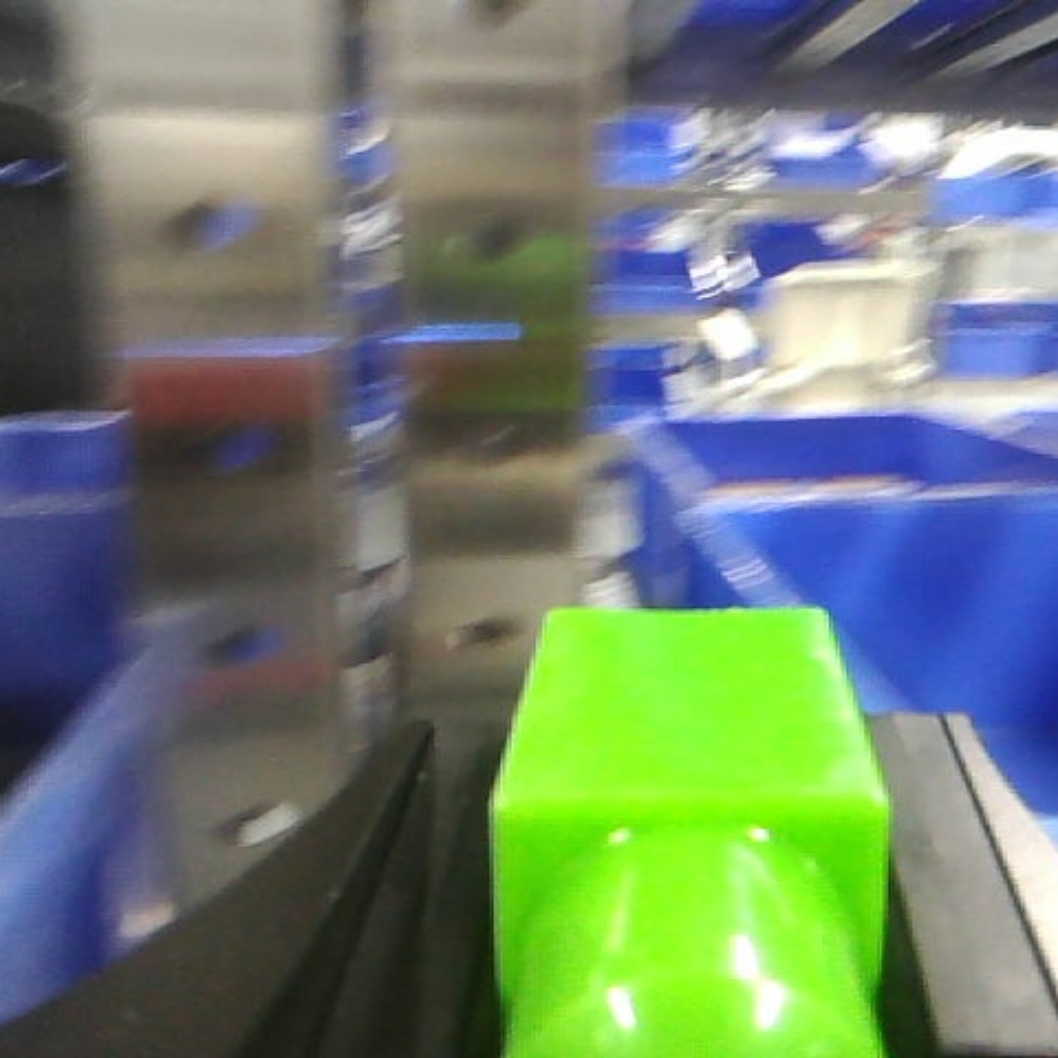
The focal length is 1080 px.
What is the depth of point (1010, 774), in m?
0.679
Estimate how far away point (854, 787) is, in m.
0.089
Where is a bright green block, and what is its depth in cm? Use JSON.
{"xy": [688, 805], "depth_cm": 8.7}
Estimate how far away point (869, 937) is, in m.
0.088
